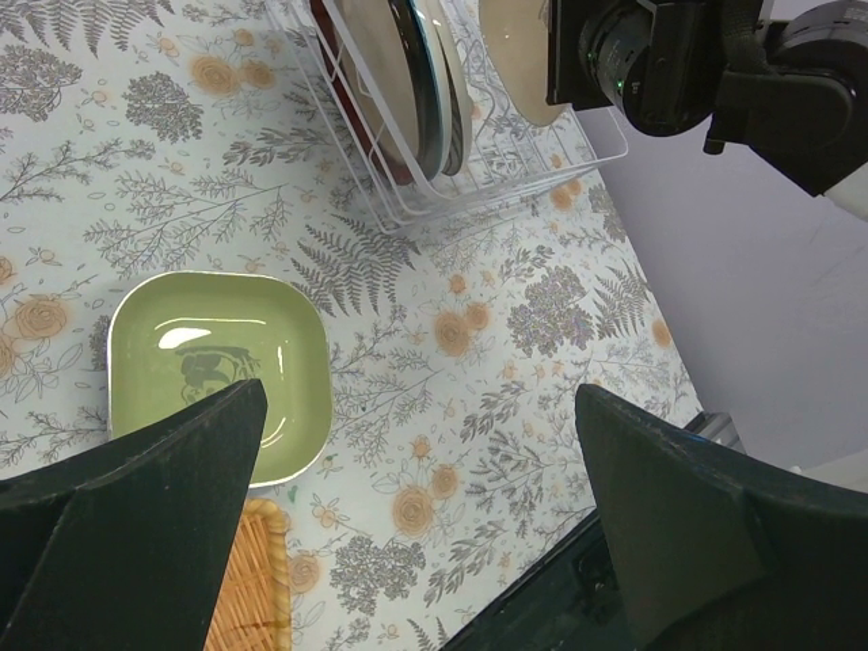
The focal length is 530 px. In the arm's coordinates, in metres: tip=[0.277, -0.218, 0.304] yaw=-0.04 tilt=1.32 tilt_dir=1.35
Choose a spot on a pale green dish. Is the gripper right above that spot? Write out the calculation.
Pale green dish: at (191, 332)
Going straight down, the gripper lands at: (189, 481)
Offset right in the image ≈ -0.019 m
Offset up in the image ≈ 0.099 m
Image right, in the arm's axes = (cos(yaw), sin(yaw)) = (cos(-0.04), sin(-0.04)) = (0.999, -0.040)
Image up, in the arm's axes = (-sin(yaw), cos(yaw)) = (0.040, 0.999)
Move = offset right × image right + offset up × image up = -0.019 × (0.999, -0.040) + 0.099 × (0.040, 0.999) = (-0.015, 0.100) m
Goal = tip + move = (0.277, -0.218) + (-0.015, 0.100) = (0.262, -0.118) m
Distance to move = √((-0.015)² + 0.100²) = 0.101 m
Lined up (within 0.02 m)? 0.101 ≥ 0.02, so no
